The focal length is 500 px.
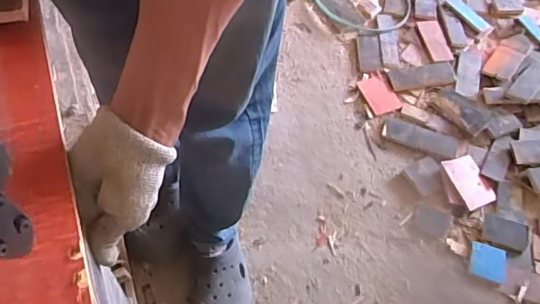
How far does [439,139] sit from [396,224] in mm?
279

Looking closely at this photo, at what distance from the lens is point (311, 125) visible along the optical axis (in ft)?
4.265

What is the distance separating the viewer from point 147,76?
15.43 inches

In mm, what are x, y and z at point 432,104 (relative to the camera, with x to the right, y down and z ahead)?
(438, -127, 1339)

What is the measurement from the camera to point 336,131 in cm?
128.7

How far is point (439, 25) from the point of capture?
59.02 inches

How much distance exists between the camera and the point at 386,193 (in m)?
1.195

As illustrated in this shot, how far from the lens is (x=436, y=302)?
1065mm

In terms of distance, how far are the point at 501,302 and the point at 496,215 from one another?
0.207 meters

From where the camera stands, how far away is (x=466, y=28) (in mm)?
1497

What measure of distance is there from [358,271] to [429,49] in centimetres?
71.3

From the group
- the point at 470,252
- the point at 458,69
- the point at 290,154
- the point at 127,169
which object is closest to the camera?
the point at 127,169

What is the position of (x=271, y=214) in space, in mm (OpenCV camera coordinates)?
(4, 143, 1144)

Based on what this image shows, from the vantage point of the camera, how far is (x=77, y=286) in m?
0.372

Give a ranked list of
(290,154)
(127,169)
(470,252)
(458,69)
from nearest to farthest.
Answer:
1. (127,169)
2. (470,252)
3. (290,154)
4. (458,69)

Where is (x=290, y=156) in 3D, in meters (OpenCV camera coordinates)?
(0.052, 0.012, 1.239)

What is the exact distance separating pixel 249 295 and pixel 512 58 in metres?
1.010

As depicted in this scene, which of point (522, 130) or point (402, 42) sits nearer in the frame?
point (522, 130)

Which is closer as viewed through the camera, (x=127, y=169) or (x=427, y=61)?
(x=127, y=169)

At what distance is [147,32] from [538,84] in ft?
4.141

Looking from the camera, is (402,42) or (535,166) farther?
(402,42)

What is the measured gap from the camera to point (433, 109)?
1.333 m

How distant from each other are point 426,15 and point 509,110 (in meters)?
0.411
